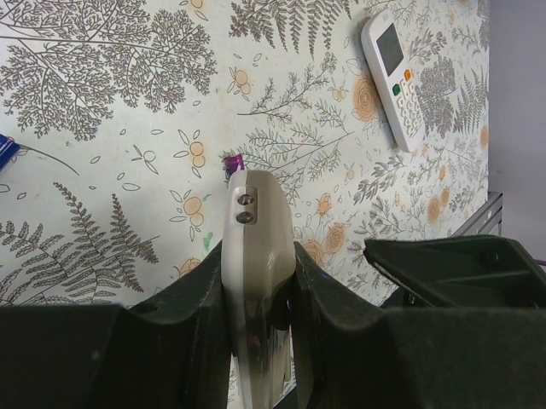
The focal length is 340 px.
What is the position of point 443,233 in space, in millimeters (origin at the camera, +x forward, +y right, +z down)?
(496, 264, 39)

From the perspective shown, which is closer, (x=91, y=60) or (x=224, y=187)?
(x=91, y=60)

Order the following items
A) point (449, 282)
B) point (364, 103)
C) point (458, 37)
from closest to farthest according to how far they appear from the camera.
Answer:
point (449, 282), point (364, 103), point (458, 37)

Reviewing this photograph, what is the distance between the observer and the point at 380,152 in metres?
0.357

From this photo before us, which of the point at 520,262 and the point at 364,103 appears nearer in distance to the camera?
the point at 520,262

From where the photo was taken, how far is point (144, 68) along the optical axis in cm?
18.6

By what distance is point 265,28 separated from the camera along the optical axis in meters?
0.239

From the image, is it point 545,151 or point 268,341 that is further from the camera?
point 545,151

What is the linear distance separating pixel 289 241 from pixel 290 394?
0.258 m

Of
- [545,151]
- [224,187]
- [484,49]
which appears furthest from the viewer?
[545,151]

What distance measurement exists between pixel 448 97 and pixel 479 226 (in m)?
0.277

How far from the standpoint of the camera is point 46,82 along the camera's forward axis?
0.157m

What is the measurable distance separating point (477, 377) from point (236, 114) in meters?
0.219

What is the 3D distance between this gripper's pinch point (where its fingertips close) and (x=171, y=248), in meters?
0.084

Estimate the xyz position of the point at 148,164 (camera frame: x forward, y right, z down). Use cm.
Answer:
(19.4, -6.9, -2.5)

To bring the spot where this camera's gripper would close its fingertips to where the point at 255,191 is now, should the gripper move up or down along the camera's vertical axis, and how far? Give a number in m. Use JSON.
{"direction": "up", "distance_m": 0.023}

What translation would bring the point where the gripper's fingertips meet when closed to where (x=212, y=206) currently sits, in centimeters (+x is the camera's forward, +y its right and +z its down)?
(7.6, -3.5, -1.9)

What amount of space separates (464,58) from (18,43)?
21.11 inches

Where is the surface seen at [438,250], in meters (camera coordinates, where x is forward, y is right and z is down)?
(0.175, 0.091, 0.023)

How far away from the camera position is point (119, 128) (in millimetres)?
181

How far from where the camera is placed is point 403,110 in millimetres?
335

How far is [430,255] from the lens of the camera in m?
0.171

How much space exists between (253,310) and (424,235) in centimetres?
41.7

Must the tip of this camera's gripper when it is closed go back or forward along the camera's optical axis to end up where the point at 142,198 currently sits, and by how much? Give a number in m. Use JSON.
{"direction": "forward", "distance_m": 0.044}

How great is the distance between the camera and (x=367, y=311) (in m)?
0.073

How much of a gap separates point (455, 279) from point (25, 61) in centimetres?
22.8

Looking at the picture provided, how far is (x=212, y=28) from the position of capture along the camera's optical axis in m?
0.211
